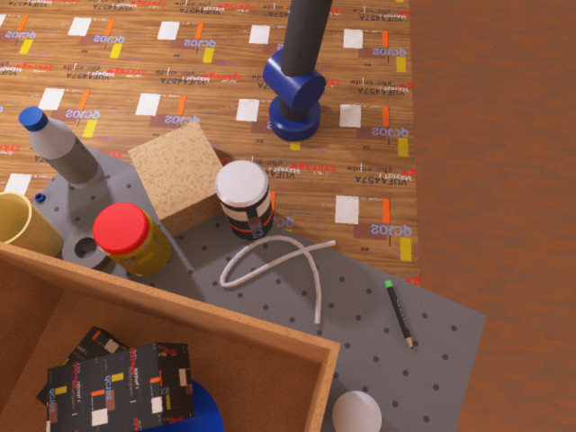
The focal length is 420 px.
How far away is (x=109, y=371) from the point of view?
1.330ft

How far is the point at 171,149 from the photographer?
60.3 cm

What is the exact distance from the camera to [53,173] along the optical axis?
66.6 cm

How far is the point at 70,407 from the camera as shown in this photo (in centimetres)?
40.4

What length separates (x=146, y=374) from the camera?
39.4 cm

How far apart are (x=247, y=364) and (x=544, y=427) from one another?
1.26 meters

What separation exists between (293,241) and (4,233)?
39.8cm

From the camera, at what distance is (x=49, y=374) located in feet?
1.38

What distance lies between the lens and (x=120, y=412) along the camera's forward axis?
38.9 cm

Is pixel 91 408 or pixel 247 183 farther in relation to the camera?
pixel 247 183

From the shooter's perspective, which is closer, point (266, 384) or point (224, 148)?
point (266, 384)

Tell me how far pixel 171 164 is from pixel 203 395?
310 mm

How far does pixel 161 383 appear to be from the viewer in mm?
390

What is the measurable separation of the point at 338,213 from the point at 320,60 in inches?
11.78

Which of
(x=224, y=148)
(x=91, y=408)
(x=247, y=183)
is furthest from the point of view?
(x=224, y=148)

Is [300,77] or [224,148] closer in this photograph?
[300,77]

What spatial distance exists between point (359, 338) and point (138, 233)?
1.023 ft

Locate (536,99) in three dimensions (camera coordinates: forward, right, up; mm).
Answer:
(1839, 1094, 512)

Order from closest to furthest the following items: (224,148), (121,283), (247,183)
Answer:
(121,283)
(247,183)
(224,148)

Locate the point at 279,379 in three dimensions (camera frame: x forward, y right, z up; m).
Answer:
(0.529, -0.011, -0.207)

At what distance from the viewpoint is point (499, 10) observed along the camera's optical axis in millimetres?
2062

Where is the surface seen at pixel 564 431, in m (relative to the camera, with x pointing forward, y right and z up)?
(1.319, 0.872, -0.679)

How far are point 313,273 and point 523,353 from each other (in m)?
1.19
